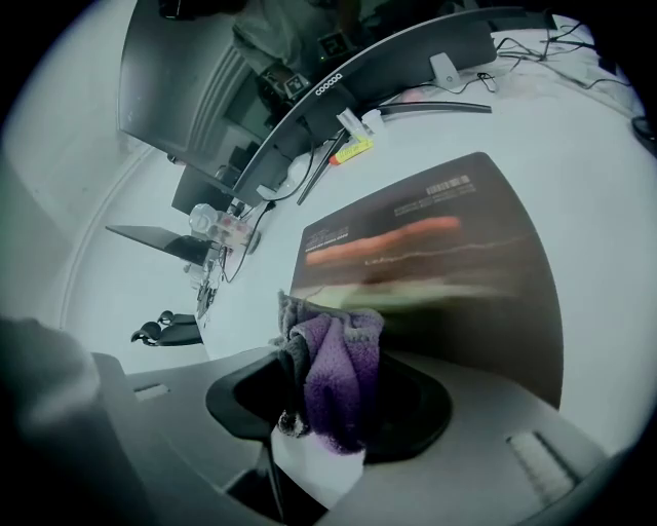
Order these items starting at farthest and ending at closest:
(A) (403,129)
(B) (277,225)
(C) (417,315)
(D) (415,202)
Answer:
(B) (277,225) > (A) (403,129) > (D) (415,202) > (C) (417,315)

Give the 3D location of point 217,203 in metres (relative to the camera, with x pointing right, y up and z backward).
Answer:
(-0.698, 0.389, -0.814)

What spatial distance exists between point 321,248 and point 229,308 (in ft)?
1.245

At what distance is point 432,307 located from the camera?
0.284ft

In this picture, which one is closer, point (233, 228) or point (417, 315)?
point (417, 315)

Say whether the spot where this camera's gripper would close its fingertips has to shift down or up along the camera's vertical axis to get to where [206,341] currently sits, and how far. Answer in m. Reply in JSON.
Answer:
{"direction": "down", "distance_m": 0.276}

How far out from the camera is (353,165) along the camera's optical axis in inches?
8.46

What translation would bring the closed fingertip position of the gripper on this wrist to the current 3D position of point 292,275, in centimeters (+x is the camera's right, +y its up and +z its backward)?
(-4.5, 3.9, -11.0)

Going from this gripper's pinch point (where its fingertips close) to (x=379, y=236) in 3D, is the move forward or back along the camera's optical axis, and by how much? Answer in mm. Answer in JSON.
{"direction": "forward", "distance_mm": 29}

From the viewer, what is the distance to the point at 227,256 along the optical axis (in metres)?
0.688

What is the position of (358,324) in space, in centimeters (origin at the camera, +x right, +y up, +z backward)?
(2.0, -3.9, -9.9)

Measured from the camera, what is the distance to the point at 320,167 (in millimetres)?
262

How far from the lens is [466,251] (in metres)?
0.082

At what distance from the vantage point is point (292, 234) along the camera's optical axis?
10.48 inches

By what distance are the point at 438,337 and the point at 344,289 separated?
0.085 m

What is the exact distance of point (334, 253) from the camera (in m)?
0.169

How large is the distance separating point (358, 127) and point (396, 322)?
28.5 cm

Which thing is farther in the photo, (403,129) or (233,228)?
(233,228)

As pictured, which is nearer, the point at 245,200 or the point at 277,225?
the point at 277,225

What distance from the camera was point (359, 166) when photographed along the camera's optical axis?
203mm

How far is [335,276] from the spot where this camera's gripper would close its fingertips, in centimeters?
6.6

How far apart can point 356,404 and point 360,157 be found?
0.933ft

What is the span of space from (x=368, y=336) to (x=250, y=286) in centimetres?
31.1

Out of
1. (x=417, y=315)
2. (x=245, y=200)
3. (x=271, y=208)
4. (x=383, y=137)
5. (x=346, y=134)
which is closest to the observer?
(x=417, y=315)

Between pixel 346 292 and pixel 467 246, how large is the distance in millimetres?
101

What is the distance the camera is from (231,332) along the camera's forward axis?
13.01 inches

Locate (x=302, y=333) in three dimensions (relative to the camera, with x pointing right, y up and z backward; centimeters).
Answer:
(-1.5, -3.9, -8.5)
